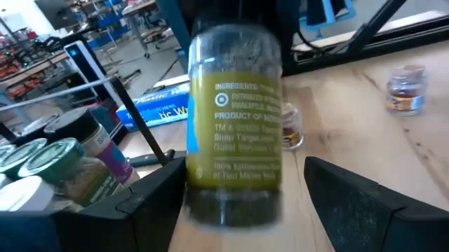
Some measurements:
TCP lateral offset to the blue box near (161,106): 146 millimetres to the left
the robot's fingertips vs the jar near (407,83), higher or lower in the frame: Lower
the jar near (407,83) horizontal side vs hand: Right
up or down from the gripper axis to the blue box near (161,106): Down
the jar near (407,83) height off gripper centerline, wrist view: 12 millimetres up
